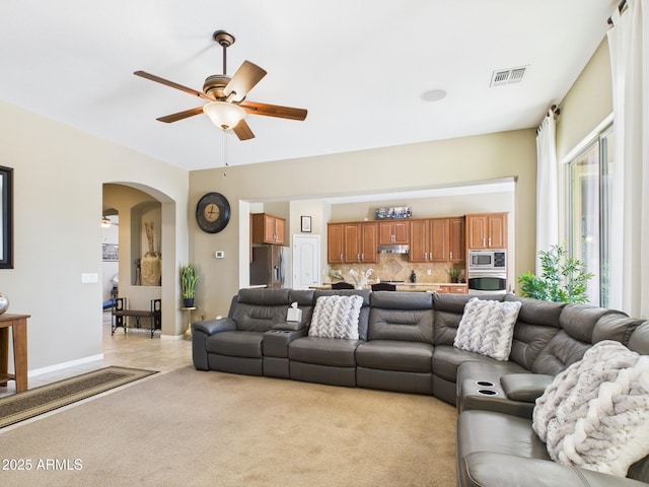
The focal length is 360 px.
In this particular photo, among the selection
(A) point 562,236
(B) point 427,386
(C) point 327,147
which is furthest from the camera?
(C) point 327,147

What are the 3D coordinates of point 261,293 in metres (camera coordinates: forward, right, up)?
(4.70, -0.82, -0.65)

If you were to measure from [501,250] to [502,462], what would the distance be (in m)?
7.07

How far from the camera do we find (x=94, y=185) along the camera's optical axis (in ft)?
15.4

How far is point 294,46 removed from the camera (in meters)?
2.80

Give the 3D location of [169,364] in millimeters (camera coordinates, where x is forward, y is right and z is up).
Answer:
(4469, -1912, -1498)

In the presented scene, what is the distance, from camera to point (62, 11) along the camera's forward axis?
241 cm

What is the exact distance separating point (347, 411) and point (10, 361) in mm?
3518

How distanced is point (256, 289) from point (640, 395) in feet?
13.5

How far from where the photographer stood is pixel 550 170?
389 cm

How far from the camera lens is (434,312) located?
3.90 meters

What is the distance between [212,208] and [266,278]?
194cm

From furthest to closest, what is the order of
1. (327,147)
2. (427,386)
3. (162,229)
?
(162,229)
(327,147)
(427,386)

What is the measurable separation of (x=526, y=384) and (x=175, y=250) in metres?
5.47

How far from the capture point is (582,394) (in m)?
1.44

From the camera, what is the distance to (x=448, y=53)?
2.92m

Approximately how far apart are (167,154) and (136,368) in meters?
3.09

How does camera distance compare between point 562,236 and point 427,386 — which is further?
point 562,236

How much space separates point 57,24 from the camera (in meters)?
2.54

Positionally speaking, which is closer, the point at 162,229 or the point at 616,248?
the point at 616,248

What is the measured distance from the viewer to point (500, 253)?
24.7 feet

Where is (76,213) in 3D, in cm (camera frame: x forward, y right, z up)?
(445, -305, 37)

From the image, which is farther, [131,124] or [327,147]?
[327,147]
